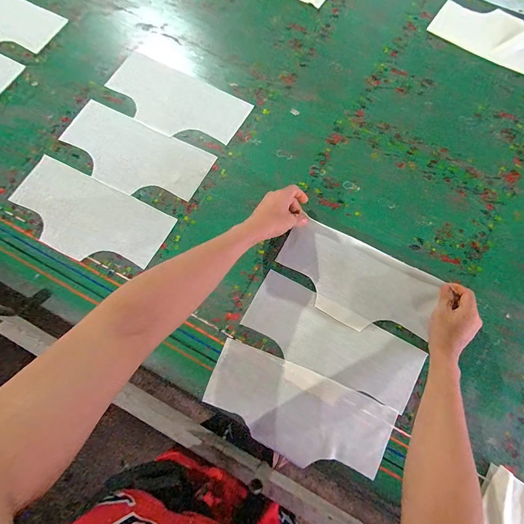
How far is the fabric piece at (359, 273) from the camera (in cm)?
56.4
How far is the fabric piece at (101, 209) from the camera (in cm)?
60.6
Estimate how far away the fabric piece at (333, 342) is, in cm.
54.8
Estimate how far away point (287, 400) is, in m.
0.50
